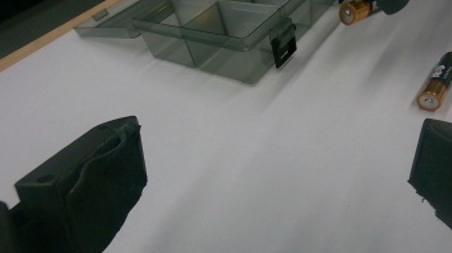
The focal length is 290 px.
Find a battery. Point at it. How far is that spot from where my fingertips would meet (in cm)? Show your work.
Where the fingertips would meet: pixel (282, 146), depth ≈ 11.2 cm
Battery: pixel (431, 97), depth ≈ 17.6 cm
Ahead = object depth - fingertip depth = 17.6 - 11.2 = 6.4 cm
Right of the fingertips ≈ 9.7 cm
Down from the fingertips ≈ -2.9 cm
Total distance = √(ahead² + right² + down²) = √(6.4² + 9.7² + (-2.9)²) = 12.0 cm
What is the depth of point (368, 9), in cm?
20.0
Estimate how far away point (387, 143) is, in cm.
17.2
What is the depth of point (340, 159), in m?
0.170
